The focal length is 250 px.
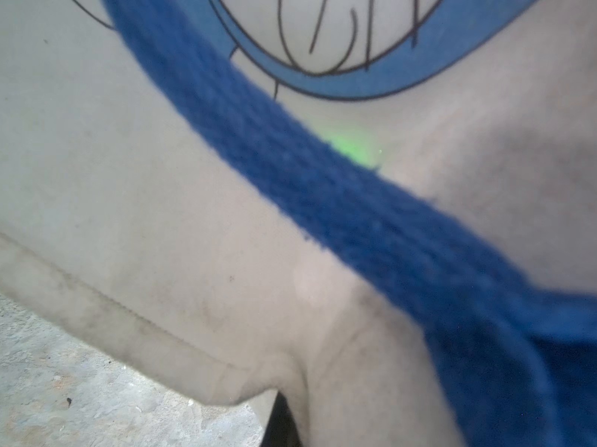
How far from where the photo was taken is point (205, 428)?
0.843ft

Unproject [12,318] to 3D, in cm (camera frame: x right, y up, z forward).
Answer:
(-21.7, -6.8, 19.1)

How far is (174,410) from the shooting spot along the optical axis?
0.799 feet

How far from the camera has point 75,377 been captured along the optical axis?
0.209m

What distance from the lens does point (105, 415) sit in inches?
8.65

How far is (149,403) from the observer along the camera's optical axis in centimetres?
23.4

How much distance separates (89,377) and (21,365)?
46 mm

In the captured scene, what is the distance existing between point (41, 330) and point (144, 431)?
125mm

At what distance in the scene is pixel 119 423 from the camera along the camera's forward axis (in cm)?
22.5

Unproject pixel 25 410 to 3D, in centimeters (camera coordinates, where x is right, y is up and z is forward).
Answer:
(-21.7, -13.9, 19.7)

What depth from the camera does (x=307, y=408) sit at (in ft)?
0.247

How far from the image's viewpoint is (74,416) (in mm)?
211

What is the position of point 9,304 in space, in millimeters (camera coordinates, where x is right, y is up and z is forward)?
(-218, -57, 189)

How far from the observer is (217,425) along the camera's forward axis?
26.2 cm
